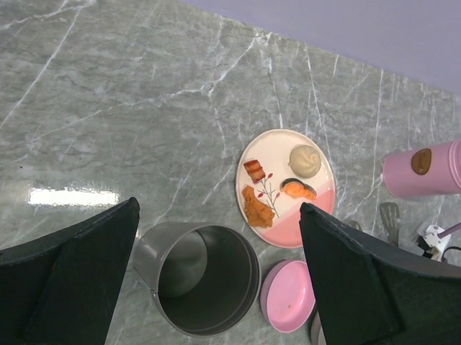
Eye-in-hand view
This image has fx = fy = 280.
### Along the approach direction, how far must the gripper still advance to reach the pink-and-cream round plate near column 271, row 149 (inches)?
Roughly 10.6 in.

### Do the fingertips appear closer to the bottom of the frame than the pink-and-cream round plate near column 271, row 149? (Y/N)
Y.

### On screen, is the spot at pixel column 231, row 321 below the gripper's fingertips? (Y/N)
Y.

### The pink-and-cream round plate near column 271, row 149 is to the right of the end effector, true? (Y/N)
Y

